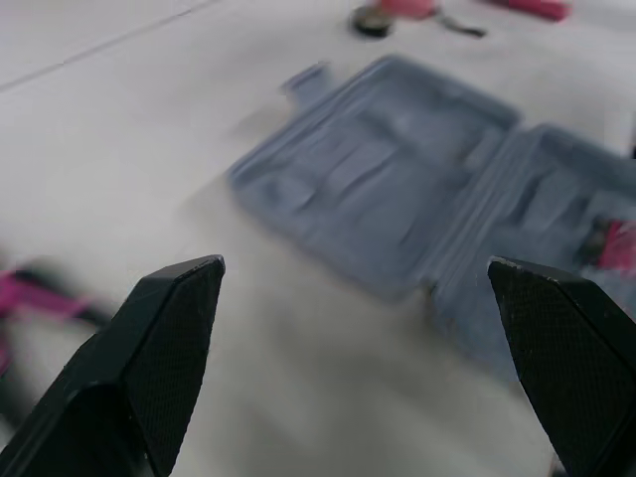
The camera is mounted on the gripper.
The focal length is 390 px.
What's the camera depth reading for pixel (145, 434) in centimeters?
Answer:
6.1 cm
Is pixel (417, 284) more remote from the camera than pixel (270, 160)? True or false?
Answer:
False
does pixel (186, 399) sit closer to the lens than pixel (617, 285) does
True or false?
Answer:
True
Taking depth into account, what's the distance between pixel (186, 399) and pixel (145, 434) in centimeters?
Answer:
1.5 cm
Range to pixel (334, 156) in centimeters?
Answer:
24.7 cm
